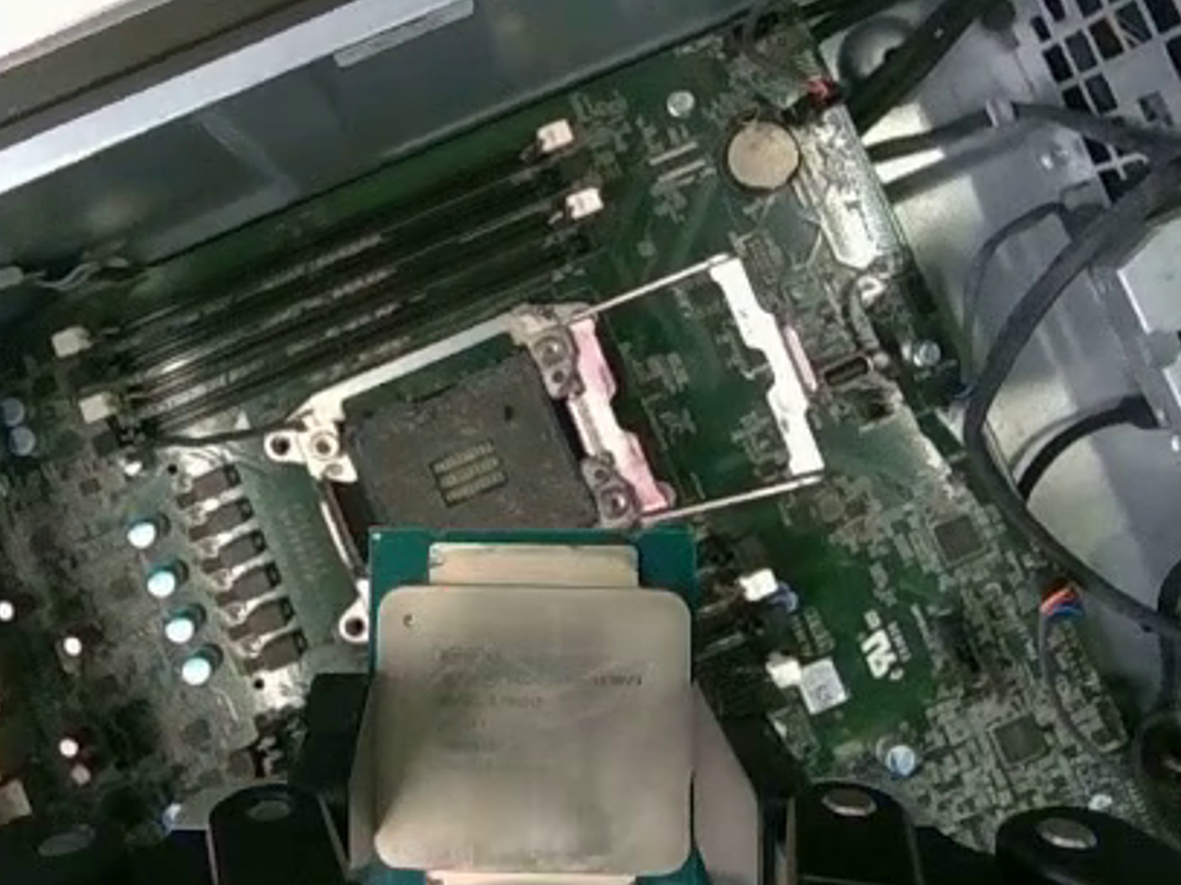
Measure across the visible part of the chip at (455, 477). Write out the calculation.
Real size ≈ 5.8 cm
Edge pixels: (373, 509), (563, 436)
Apparent size = sqrt((563 - 373)^2 + (509 - 436)^2) = 204 px
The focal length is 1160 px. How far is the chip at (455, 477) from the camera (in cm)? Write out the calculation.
Depth = focal length * real size / apparent size = 1160 * 5.8 / 204 = 33.0 cm
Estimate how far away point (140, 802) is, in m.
0.324
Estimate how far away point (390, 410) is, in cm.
33.1
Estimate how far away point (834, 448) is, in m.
0.330
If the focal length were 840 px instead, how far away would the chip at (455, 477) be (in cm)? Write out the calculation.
Depth = focal length * real size / apparent size = 840 * 5.8 / 204 = 23.9 cm
